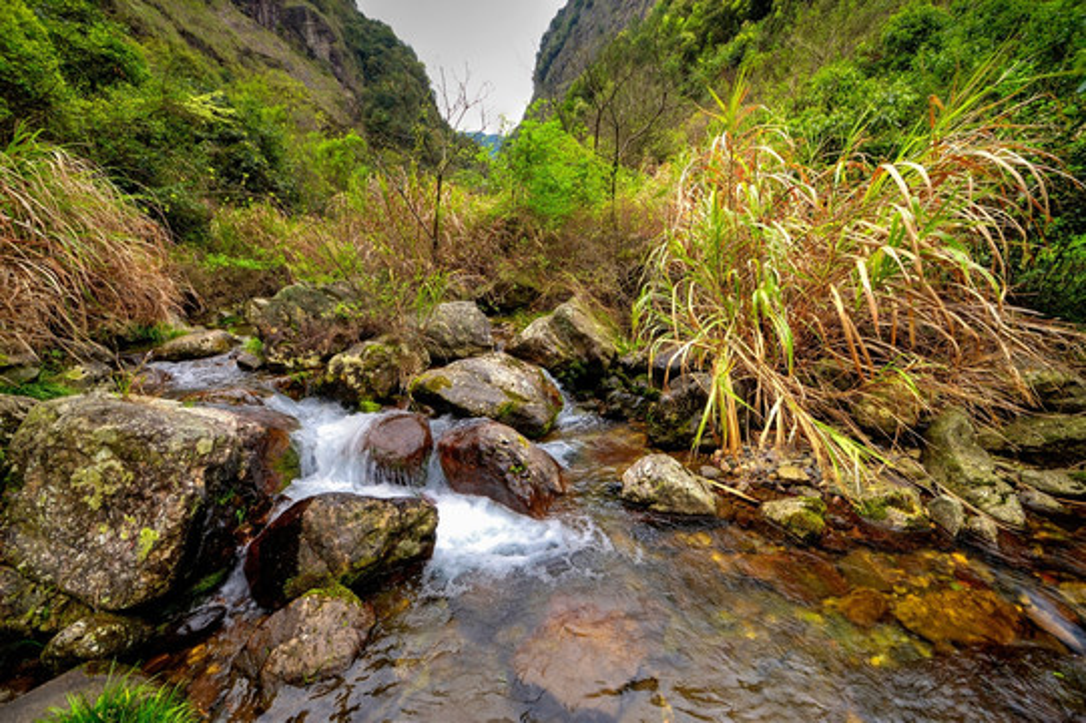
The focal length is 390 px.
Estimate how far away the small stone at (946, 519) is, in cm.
233.4
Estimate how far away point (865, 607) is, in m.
1.958
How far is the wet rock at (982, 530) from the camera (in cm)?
226.6
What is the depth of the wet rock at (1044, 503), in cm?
240.5
